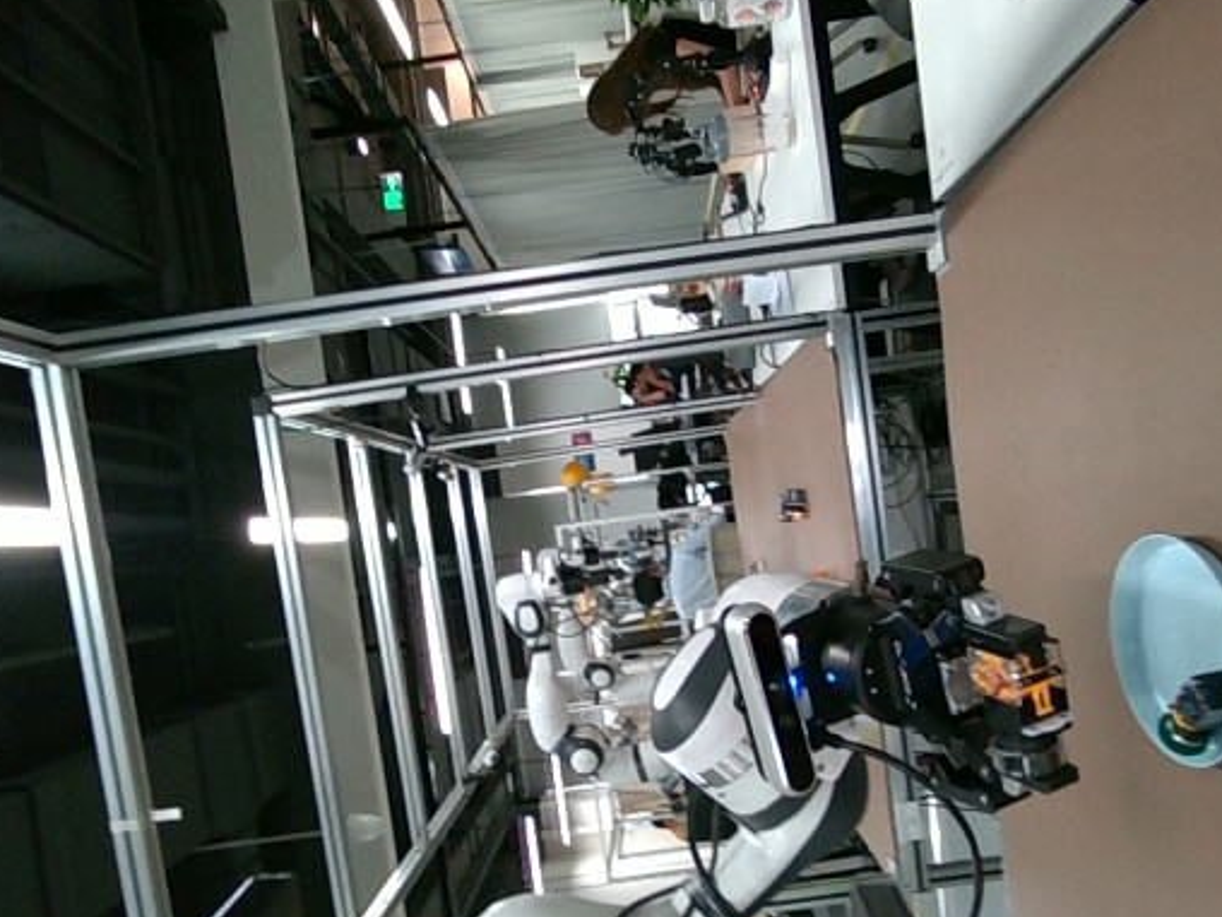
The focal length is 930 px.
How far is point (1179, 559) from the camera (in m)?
0.737
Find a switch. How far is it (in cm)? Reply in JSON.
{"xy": [1028, 687], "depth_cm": 48.3}
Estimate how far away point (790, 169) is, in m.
2.185
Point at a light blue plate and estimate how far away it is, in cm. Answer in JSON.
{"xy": [1189, 614], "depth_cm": 73.8}
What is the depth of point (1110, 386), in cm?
82.9
